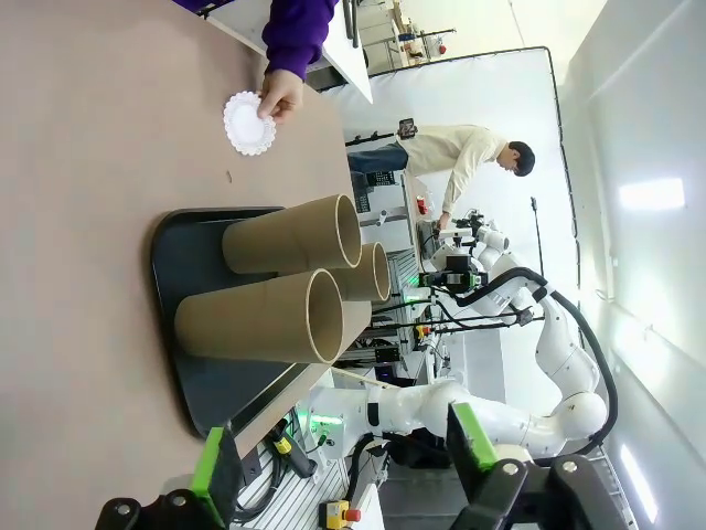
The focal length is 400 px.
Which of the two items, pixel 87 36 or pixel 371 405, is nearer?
pixel 87 36

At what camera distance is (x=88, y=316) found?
27.7cm

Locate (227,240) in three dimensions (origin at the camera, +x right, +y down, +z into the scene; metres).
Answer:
(-0.143, -0.039, 0.467)

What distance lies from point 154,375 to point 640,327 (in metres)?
3.536

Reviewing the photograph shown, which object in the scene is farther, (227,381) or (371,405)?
(371,405)

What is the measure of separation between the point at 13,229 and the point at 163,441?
9.30 inches

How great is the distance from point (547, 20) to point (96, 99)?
4.329 m

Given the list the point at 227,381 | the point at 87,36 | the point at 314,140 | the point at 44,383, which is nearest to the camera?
the point at 44,383

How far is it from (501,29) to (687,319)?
10.386 ft

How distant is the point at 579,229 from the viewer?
3.522 metres

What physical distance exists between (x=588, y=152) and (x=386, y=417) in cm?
367.9

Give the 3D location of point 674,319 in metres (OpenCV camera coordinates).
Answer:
(2.375, 0.342, 2.194)

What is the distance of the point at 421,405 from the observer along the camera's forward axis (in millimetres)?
853

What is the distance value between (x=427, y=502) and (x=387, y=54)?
410.8 cm

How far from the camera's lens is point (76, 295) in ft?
0.877

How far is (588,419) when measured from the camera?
0.728m

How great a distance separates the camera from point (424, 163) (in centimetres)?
232.1

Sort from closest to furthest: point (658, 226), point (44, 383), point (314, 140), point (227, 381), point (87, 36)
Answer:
1. point (44, 383)
2. point (87, 36)
3. point (227, 381)
4. point (314, 140)
5. point (658, 226)

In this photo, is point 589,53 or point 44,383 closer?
point 44,383

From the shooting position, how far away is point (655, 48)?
6.509ft

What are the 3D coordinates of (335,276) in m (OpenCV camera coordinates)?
(-0.015, 0.006, 0.557)

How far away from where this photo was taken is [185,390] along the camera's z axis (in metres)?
0.362

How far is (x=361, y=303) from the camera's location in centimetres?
99.2
